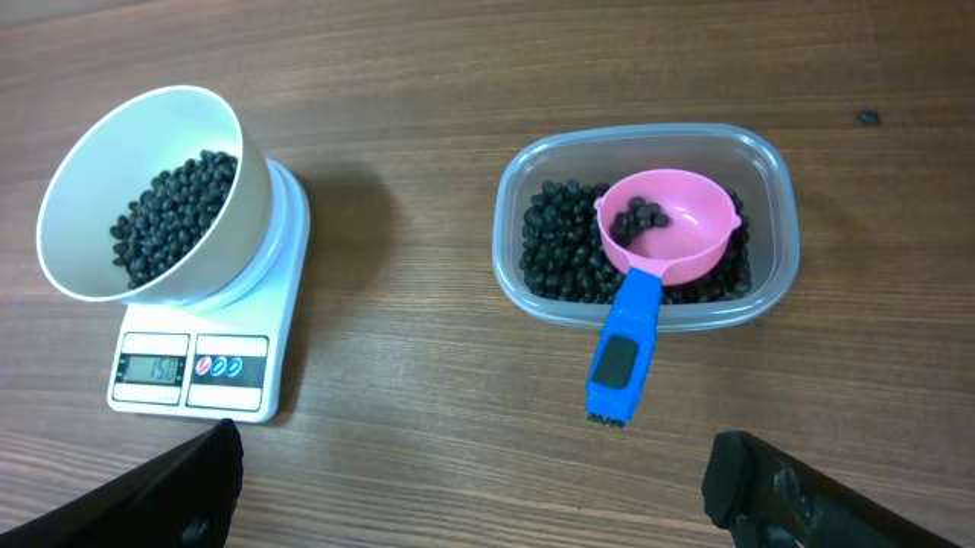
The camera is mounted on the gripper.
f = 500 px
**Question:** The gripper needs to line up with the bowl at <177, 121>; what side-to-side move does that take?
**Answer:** Left by 24.3 centimeters

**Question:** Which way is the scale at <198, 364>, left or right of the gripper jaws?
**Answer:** Left

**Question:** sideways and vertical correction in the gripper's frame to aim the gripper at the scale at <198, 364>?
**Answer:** Left by 21.8 centimeters, then down by 14.8 centimeters

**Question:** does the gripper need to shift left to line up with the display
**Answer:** Yes

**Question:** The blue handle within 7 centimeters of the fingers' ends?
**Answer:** No

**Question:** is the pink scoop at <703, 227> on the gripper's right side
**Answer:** Yes

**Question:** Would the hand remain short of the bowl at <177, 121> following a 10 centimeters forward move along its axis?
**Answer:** Yes

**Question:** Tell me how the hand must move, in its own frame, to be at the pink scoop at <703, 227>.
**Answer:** Right by 13.2 centimeters, then down by 2.8 centimeters, then forward by 21.2 centimeters

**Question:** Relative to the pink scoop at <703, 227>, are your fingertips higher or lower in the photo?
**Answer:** Lower

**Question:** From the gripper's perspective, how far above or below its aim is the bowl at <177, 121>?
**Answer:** Up by 2.0 centimeters

